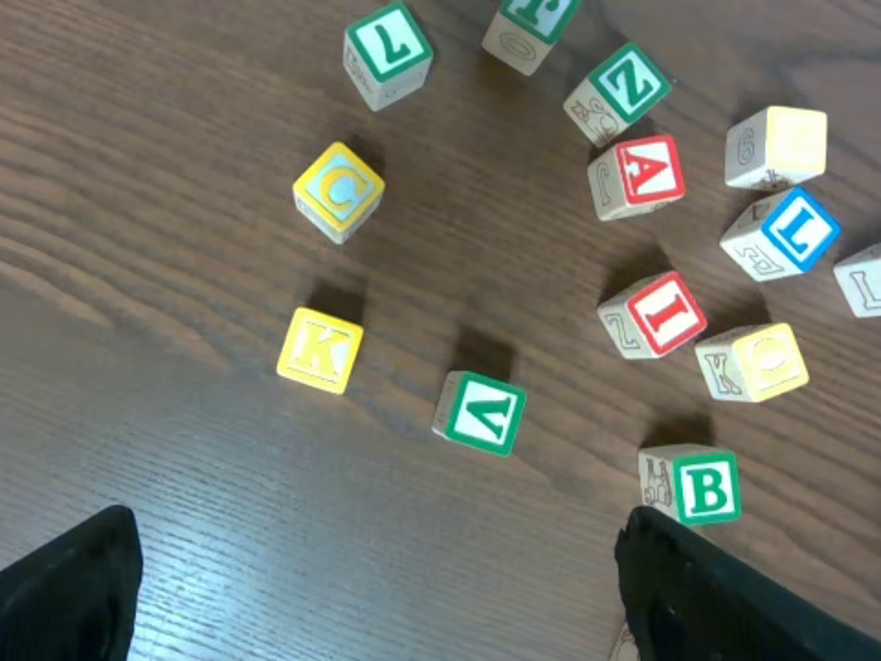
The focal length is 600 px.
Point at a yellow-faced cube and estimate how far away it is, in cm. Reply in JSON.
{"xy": [323, 338], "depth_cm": 25.2}
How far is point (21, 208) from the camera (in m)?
0.274
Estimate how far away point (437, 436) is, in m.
0.284
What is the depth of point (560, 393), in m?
0.290
